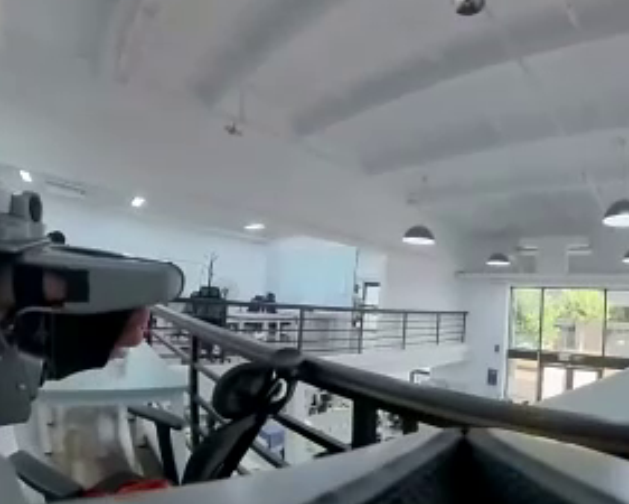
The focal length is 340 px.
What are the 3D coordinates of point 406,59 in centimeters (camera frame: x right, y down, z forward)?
(82.3, -207.0, 330.4)

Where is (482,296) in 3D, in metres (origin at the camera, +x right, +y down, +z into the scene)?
(3.179, 0.901, 6.001)

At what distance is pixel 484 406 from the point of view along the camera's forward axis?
54.6cm

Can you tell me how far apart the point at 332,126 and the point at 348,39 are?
1.535m

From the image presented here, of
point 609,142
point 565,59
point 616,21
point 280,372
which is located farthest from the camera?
point 609,142

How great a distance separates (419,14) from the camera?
263.0 centimetres

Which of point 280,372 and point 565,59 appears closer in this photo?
point 280,372

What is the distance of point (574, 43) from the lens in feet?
6.833

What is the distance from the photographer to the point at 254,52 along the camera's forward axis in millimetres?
3556

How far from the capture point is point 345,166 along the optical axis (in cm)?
584.7

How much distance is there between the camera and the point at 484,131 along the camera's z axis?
161.65 inches

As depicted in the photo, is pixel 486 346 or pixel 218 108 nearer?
pixel 218 108

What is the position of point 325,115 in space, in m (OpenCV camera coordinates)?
(0.069, -1.859, 4.677)

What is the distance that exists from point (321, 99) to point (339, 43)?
3.910 ft

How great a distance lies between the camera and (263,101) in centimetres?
480.9

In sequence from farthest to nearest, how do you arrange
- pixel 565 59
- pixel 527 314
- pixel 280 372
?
pixel 527 314
pixel 565 59
pixel 280 372

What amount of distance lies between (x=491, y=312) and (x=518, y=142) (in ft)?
11.515

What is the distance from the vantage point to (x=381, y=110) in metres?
4.321

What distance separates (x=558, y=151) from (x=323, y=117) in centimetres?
335.8

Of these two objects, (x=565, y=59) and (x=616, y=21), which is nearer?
(x=616, y=21)

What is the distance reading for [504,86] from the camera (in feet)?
10.282

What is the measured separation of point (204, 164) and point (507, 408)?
585.6 centimetres

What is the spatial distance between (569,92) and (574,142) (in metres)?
0.948
